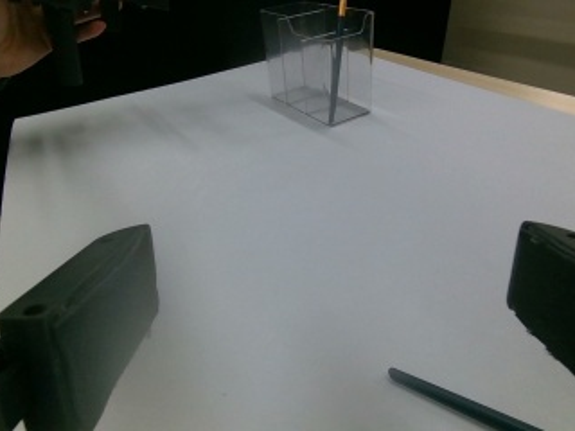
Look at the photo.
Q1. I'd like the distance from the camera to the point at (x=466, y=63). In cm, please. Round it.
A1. 139 centimetres

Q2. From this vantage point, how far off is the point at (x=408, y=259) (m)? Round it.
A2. 0.24 metres

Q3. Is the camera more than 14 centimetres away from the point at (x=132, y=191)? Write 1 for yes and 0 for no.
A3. 1

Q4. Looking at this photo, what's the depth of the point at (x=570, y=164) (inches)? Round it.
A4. 12 inches

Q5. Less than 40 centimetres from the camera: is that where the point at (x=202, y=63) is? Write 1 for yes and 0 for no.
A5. 0

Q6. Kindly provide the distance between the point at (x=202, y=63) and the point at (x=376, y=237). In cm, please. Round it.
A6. 76 centimetres

